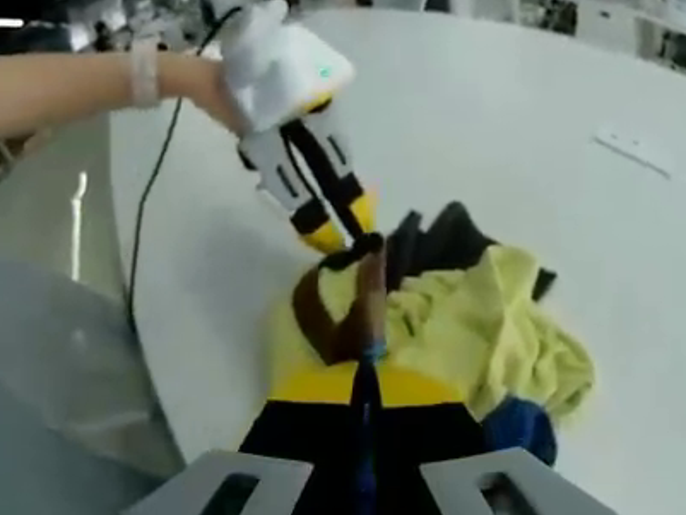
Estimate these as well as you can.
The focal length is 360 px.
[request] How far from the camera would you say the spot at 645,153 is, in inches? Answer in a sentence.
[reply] The photo places the spot at 645,153 at a depth of 13.8 in.
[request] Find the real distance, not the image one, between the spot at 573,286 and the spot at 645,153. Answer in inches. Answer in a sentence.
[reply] The estimated distance from the spot at 645,153 to the spot at 573,286 is 11.4 in.
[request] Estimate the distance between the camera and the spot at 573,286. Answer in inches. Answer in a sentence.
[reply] Relative to the camera, the spot at 573,286 sits at a depth of 10.0 in.
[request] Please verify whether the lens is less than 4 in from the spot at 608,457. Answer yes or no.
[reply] No
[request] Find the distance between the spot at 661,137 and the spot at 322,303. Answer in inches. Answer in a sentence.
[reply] The spot at 661,137 and the spot at 322,303 are 21.5 in apart.
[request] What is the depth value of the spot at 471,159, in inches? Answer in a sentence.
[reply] In this image, the depth of the spot at 471,159 is roughly 15.8 in.
